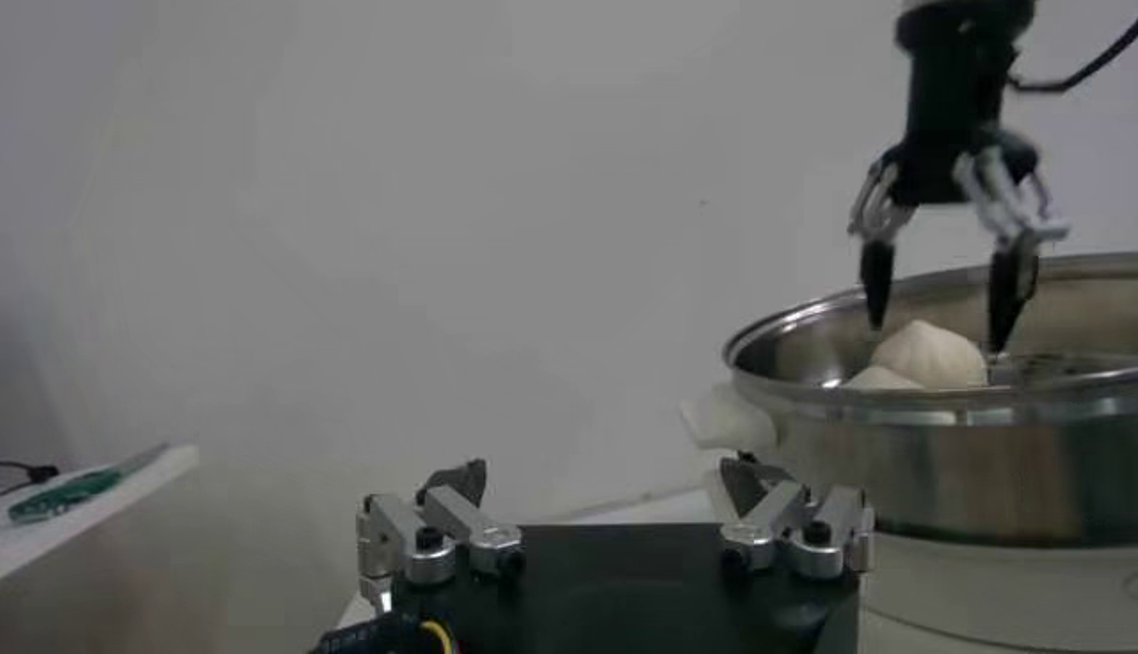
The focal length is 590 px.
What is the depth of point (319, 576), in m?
0.725
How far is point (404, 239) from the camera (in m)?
0.656
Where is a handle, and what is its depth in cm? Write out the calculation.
Location: (729, 423)
Opposite edges: (693, 441), (758, 409)
Size in pixels = √((758 − 693)² + (441 − 409)²) = 72 px
Physical size ≈ 4.3 cm
Distance = focal length × physical size ÷ size in pixels = 590 × 4.3 ÷ 72 = 35.2 cm
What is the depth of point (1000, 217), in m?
0.307
